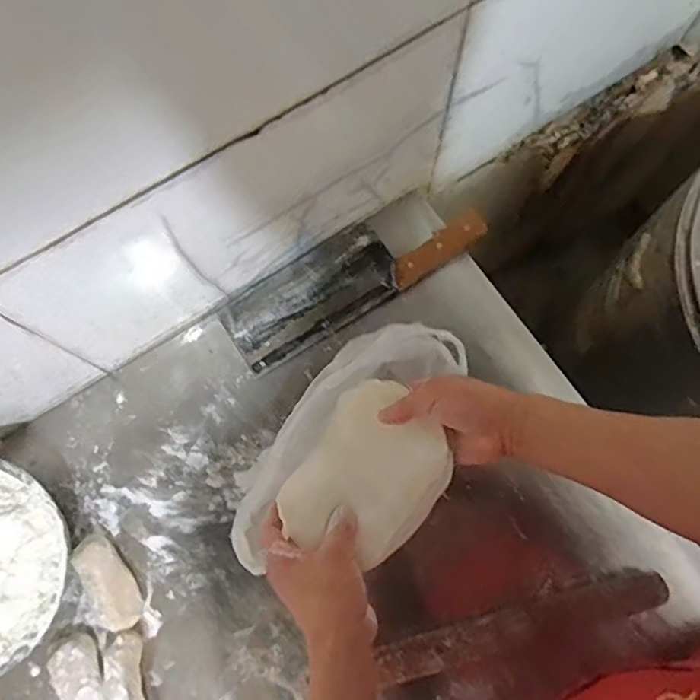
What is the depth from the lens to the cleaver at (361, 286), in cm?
65.8
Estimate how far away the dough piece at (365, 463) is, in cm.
52.7
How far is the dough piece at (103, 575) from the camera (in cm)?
57.9
